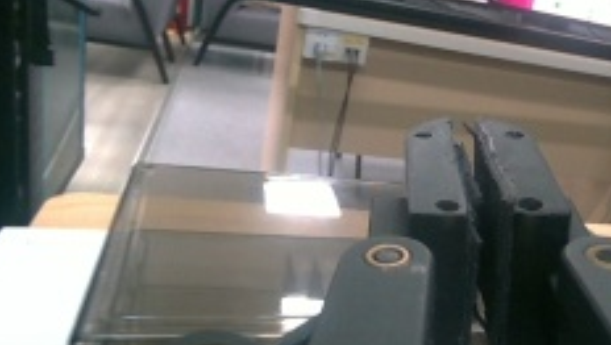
Estimate the distance from the camera to the point at (85, 9). Roughly is fine. Estimated at 1.4 metres.
The point at (264, 206) — depth? Roughly is fine. About 0.3 metres.
What's the distance between the point at (314, 93) and the point at (541, 69)? Roughly is fine. The distance is about 0.6 metres.
Give an estimate of the distance between the point at (514, 69) and the point at (85, 9). Roughly is fine. ~1.0 metres
How far from the camera would you say the point at (314, 93) is? Roughly is fine. It's 1.5 metres away.
